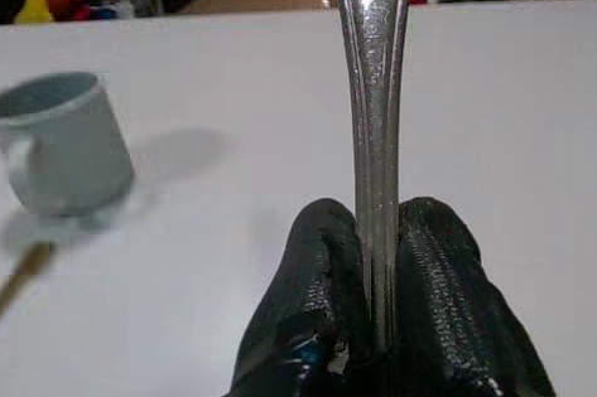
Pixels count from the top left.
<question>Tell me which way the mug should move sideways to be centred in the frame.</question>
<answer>right</answer>
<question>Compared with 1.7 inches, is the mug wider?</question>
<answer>Yes.</answer>
